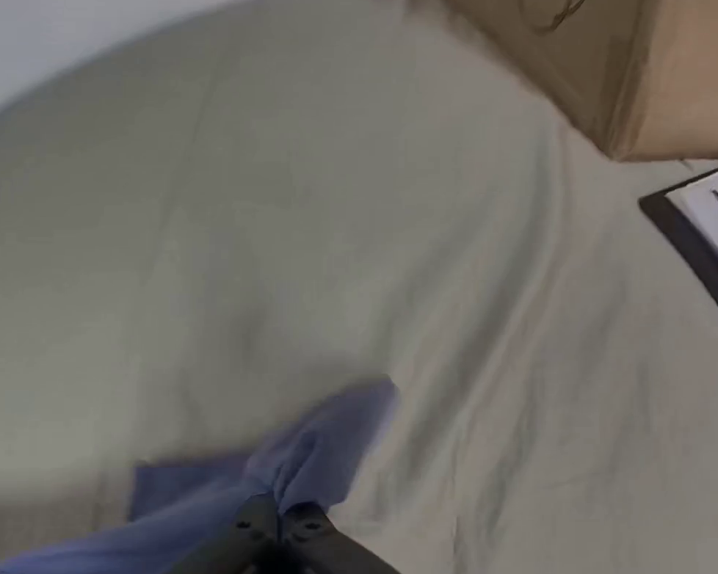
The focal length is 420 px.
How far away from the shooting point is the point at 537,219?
11.06 inches

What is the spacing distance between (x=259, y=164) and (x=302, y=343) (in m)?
0.172

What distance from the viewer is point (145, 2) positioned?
58.1cm

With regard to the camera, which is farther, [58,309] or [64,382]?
[58,309]

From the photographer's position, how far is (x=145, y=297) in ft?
0.872

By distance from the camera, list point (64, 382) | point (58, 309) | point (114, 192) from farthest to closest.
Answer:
point (114, 192) > point (58, 309) > point (64, 382)

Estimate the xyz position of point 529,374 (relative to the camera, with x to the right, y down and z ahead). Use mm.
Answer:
(96, 46, 220)

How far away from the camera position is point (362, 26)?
1.579ft

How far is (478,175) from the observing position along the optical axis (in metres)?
0.308

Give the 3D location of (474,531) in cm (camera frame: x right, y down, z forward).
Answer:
(6.1, 11.5, 17.7)

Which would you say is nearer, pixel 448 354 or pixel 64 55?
pixel 448 354

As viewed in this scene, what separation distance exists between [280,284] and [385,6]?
1.613ft

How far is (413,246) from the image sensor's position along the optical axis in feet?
0.894

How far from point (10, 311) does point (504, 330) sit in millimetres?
384

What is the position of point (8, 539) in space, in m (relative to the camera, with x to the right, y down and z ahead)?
(-0.221, 0.163, 0.167)

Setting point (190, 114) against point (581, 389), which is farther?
point (190, 114)

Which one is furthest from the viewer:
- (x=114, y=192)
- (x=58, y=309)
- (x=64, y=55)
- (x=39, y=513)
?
(x=64, y=55)

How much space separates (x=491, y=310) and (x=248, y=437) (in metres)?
0.157

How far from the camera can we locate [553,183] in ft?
0.988

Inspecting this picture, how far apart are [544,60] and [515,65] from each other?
0.044 meters

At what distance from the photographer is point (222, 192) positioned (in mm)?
317

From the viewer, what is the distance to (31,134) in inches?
17.95

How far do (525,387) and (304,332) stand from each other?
130 millimetres
